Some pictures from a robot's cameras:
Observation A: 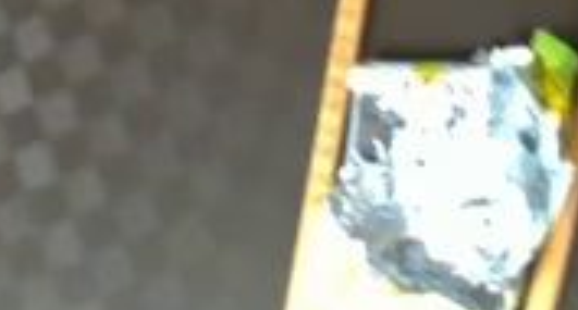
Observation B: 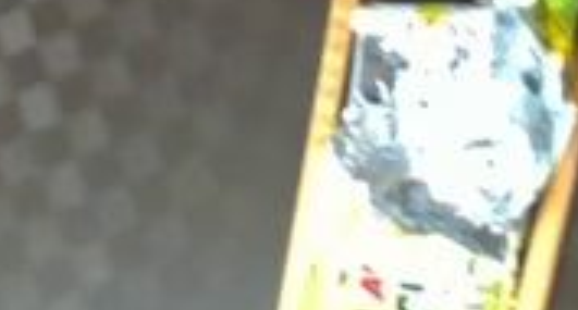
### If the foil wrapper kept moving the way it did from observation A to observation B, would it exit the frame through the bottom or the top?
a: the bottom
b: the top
b

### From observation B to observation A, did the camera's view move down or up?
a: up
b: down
a

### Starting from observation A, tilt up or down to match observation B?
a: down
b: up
a

